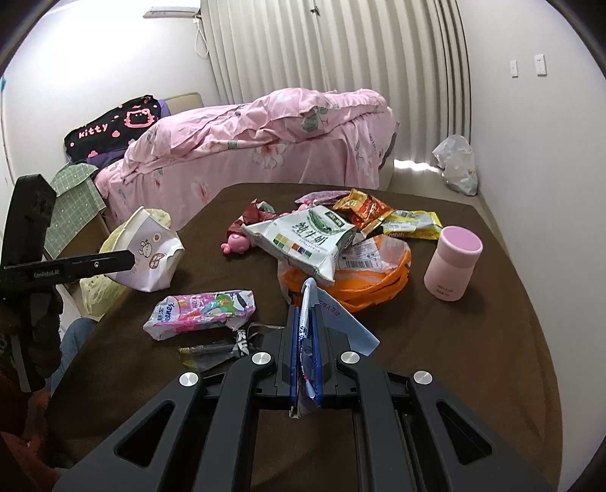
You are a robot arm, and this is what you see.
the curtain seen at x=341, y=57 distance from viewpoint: 1.58 m
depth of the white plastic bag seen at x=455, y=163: 1.35 m
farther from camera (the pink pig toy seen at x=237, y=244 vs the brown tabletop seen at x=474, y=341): the pink pig toy
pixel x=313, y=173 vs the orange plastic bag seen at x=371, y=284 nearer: the orange plastic bag seen at x=371, y=284
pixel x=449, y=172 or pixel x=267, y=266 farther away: pixel x=449, y=172
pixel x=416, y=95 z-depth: 1.54 m
